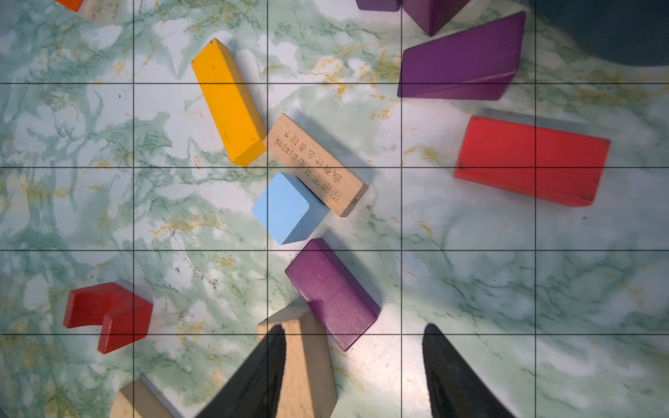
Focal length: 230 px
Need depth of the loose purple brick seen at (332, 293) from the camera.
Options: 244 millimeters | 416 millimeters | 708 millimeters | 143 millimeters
143 millimeters
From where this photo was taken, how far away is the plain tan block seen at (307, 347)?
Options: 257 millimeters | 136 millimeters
136 millimeters
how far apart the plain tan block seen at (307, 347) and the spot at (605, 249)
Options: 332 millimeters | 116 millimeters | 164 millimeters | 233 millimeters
164 millimeters
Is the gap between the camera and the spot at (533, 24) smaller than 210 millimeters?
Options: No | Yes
Yes
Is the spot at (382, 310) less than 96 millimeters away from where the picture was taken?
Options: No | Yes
No
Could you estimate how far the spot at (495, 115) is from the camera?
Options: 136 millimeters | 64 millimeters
136 millimeters
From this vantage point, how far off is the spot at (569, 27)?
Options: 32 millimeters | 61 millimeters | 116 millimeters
116 millimeters
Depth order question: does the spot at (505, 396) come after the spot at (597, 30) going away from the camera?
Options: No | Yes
Yes
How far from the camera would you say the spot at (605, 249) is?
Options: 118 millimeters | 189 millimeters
118 millimeters
